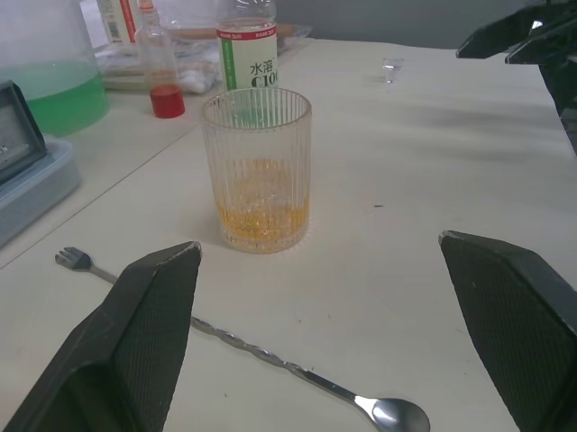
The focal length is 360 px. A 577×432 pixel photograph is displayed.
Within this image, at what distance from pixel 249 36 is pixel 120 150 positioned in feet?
0.59

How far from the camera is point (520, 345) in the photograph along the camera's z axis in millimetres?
68

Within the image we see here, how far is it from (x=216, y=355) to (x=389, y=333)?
0.311 ft

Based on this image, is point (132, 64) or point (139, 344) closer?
point (139, 344)

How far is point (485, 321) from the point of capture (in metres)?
0.08

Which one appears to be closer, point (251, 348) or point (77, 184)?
point (251, 348)

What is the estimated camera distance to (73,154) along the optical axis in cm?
31.0

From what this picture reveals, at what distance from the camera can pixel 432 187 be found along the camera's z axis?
305 millimetres

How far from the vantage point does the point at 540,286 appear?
65mm

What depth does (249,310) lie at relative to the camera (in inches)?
8.37

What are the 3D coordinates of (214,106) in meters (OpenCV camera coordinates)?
(-0.049, -0.072, 0.233)

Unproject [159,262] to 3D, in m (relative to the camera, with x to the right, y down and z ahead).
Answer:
(-0.028, 0.010, 0.077)

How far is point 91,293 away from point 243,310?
0.330ft

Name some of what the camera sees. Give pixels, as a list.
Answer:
- ribbed glass (257, 171)

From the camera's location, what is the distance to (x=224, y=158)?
21.2 centimetres

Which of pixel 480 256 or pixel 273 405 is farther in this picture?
pixel 273 405

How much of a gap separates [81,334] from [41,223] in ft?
0.91

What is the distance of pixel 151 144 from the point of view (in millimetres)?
386
